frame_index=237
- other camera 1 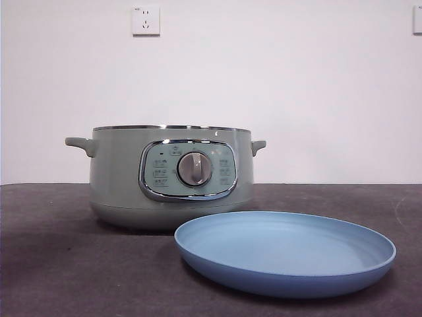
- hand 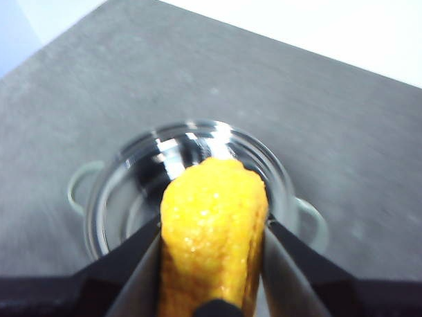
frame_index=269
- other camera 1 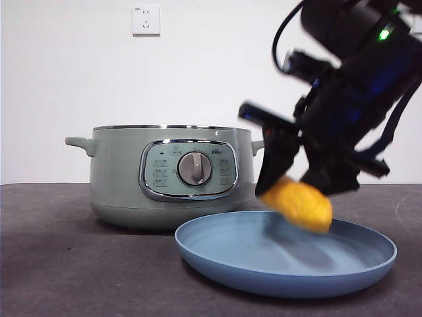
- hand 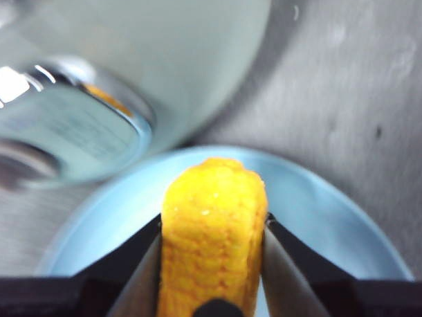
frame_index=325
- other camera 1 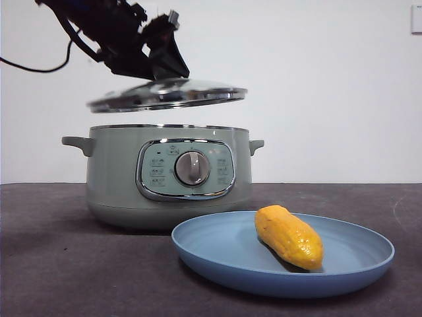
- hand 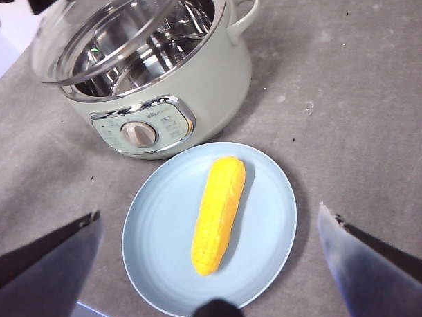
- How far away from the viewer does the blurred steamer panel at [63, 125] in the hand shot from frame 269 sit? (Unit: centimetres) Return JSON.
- {"result_cm": 12.7}
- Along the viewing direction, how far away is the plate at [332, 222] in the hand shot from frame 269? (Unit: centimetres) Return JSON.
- {"result_cm": 15.4}
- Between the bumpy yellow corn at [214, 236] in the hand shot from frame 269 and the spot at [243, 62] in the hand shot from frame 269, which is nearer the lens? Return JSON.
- {"result": "bumpy yellow corn at [214, 236] in the hand shot from frame 269"}
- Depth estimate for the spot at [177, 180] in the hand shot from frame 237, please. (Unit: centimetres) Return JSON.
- {"result_cm": 11.6}
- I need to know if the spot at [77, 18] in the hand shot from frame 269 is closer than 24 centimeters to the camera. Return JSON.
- {"result": true}
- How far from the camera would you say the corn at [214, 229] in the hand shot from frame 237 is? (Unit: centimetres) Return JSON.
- {"result_cm": 9.6}
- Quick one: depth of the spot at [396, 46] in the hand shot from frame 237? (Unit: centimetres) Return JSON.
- {"result_cm": 57.0}
